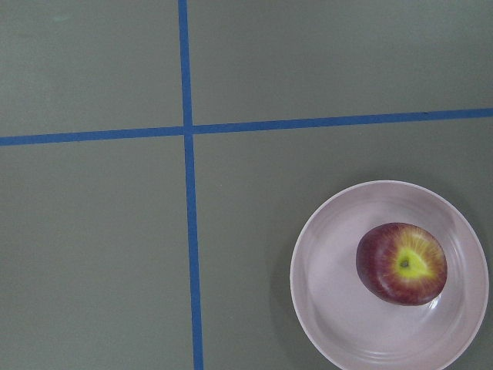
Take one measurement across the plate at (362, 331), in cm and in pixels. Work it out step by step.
Real span ≈ 20.1 cm
Edges: (290, 275), (487, 275)
Span in the image = 487 − 290 = 197 px
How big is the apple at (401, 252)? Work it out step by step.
Real span ≈ 7.2 cm
Edges: (401, 223), (401, 304)
Span in the image = 304 − 223 = 81 px
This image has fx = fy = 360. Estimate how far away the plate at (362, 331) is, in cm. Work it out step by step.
Depth = focal length × real span ÷ span in the image = 360 × 20.1 ÷ 197 = 36.7 cm
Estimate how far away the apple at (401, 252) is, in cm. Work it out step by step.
Depth = focal length × real span ÷ span in the image = 360 × 7.2 ÷ 81 = 32.0 cm
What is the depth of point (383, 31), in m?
0.41
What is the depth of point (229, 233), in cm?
39.3
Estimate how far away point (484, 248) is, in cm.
38.9
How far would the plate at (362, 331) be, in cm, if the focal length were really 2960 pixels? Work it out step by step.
Depth = focal length × real span ÷ span in the image = 2960 × 20.1 ÷ 197 = 302.0 cm
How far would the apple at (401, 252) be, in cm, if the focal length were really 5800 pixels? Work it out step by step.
Depth = focal length × real span ÷ span in the image = 5800 × 7.2 ÷ 81 = 515.6 cm
